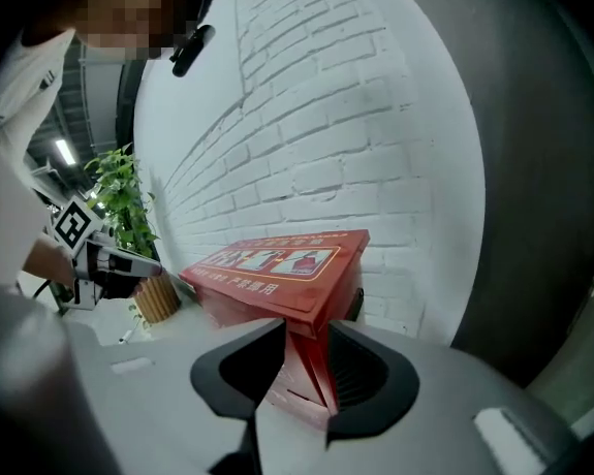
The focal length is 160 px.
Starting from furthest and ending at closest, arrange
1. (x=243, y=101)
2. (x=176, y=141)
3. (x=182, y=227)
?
(x=182, y=227) > (x=176, y=141) > (x=243, y=101)

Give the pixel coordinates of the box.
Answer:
[278, 264]

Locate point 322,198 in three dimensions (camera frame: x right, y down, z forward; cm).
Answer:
(5.3, -8.1, 31.8)

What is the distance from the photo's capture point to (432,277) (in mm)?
228

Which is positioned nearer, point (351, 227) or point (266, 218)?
point (351, 227)

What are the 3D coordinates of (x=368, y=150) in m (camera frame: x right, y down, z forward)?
(0.123, -0.154, 0.238)

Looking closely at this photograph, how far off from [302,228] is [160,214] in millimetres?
1561

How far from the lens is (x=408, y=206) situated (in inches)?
8.98

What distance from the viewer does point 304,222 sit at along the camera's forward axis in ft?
1.192

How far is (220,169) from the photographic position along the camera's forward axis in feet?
1.591

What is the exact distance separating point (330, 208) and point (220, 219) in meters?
0.450

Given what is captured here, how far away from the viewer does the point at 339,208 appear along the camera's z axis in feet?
0.995

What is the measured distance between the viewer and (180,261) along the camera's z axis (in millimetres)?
1211

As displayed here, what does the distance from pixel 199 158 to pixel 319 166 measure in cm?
53.4

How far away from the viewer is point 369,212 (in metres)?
0.272

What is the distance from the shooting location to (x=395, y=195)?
237 mm

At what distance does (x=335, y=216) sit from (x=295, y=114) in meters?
0.238

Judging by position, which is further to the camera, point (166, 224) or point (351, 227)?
point (166, 224)
